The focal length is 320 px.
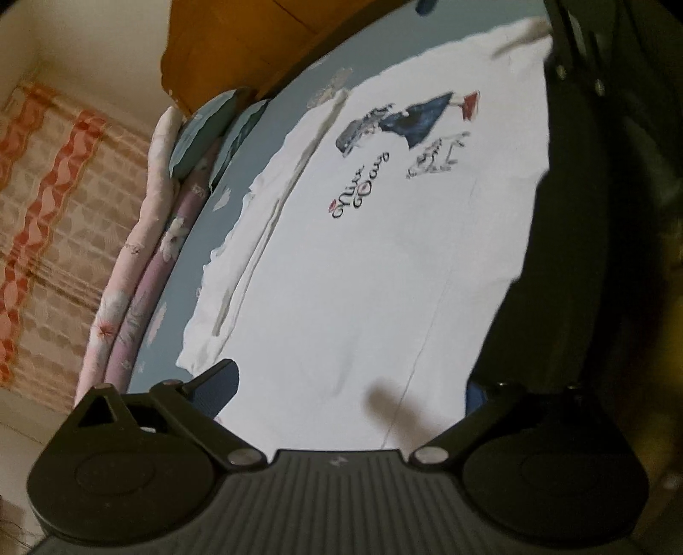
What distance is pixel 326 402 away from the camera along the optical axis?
202 mm

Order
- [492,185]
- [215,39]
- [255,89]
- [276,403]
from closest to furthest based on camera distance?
[492,185]
[276,403]
[215,39]
[255,89]

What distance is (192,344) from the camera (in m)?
0.446

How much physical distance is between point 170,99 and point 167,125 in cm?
104.1

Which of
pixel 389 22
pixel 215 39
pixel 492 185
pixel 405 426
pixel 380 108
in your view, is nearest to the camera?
pixel 405 426

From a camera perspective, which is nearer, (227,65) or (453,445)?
(453,445)

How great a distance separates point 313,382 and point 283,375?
1.55 inches

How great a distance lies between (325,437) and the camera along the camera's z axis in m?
0.188

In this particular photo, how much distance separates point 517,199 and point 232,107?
1.204 meters

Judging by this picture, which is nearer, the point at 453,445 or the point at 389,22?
the point at 453,445

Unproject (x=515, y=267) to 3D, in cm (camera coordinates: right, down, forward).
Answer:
(8.9, -1.1, 14.3)

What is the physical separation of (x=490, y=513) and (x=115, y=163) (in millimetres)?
2700

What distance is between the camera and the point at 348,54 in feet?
1.916

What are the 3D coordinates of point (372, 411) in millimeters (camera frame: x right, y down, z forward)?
(20, 70, 172)

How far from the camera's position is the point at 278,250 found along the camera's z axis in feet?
1.142

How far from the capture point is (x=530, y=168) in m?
0.156

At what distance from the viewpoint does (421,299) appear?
0.601 feet

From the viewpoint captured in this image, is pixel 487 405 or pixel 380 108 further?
pixel 380 108

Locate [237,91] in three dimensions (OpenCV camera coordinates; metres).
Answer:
(-0.391, -0.761, 1.012)

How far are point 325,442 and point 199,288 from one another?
0.470m

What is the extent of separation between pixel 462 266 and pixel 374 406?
0.309 ft

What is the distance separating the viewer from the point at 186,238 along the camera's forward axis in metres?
1.023

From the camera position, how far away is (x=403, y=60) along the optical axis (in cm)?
34.9
